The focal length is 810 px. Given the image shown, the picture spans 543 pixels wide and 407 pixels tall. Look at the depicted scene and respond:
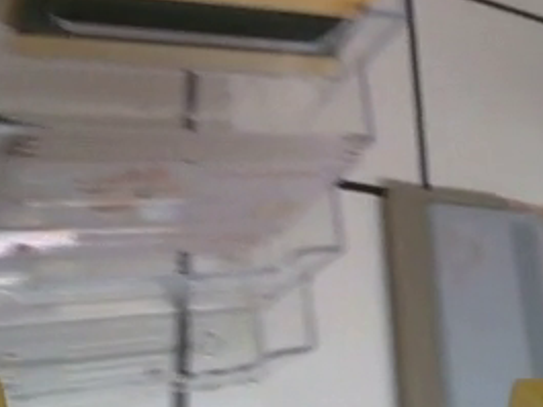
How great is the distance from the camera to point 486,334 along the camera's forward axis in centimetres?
29.7

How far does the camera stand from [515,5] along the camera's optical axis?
37.4 cm

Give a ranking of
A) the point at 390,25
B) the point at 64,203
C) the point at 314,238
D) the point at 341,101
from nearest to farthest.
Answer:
the point at 64,203 → the point at 314,238 → the point at 341,101 → the point at 390,25

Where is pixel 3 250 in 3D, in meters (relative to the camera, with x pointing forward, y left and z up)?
(0.206, 0.068, -0.012)

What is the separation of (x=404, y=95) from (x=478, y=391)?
4.53 inches

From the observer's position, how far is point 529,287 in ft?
1.03

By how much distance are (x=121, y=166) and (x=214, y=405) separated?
105mm

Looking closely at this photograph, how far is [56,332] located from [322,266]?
94 mm

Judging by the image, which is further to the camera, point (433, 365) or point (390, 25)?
point (390, 25)

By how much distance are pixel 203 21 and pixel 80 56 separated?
0.03 meters

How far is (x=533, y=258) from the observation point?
0.32 metres

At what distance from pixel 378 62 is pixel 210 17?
0.485 ft

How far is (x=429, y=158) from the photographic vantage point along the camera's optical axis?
321 mm

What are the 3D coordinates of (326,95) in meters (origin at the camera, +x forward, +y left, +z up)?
(0.303, -0.021, 0.041)

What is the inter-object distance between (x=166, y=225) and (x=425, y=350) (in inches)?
4.61

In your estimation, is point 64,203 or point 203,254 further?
point 203,254

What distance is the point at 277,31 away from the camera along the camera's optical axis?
19.7 cm

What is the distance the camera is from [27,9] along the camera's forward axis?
166 mm

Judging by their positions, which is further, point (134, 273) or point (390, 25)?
point (390, 25)

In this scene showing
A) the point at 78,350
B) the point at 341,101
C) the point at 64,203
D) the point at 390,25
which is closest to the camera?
the point at 64,203

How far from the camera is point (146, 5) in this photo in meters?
0.18

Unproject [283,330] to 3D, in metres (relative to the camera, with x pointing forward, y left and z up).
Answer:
(0.269, -0.004, -0.041)

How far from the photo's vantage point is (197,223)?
21.6 cm
